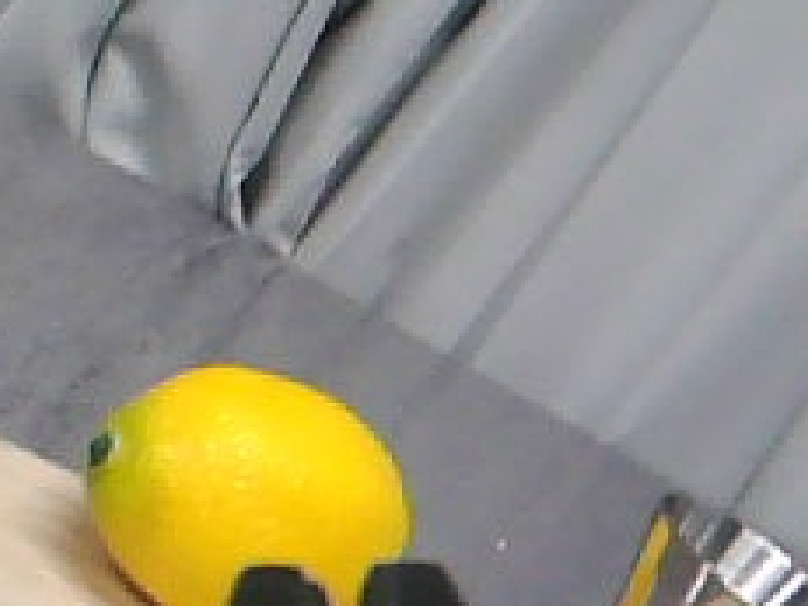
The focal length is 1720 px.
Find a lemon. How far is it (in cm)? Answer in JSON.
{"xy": [232, 467], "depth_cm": 40.0}
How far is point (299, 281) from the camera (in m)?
0.802
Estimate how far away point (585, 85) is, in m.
0.836
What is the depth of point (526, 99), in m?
0.821
